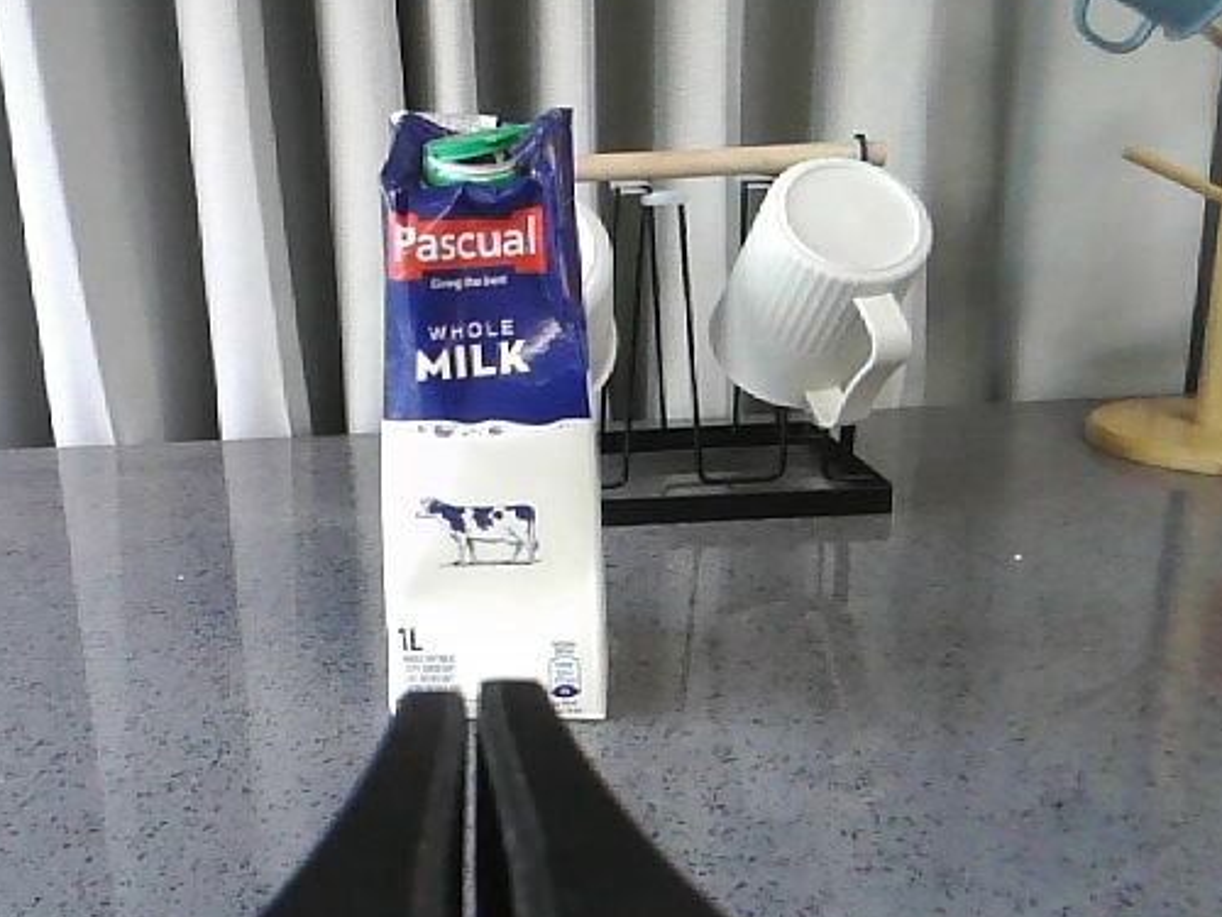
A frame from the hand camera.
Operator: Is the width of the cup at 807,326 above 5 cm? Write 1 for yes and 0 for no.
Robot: 1
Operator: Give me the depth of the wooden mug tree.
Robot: 66.8 cm
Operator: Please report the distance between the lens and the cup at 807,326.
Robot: 54.4 cm
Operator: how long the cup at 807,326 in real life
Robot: 11.7 cm
